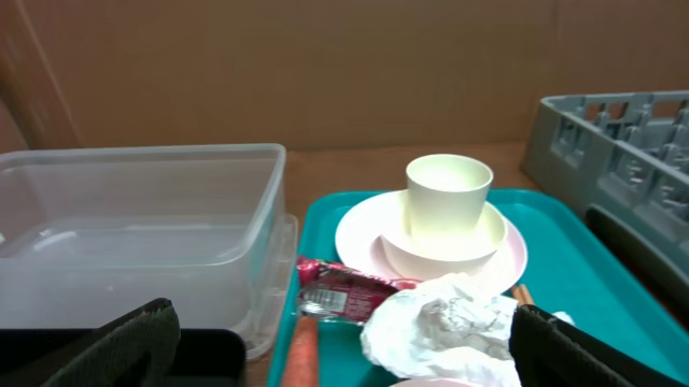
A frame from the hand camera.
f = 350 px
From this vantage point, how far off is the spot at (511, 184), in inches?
About 19.1 in from the camera.
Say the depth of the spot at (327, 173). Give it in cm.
The spot at (327, 173) sits about 52.8 cm away.
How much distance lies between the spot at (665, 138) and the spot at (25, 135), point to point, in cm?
roughly 100.1 cm
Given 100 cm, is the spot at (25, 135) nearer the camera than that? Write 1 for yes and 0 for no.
1
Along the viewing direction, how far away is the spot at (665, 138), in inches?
Maybe 19.5 in.
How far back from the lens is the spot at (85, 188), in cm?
38.1 cm from the camera.
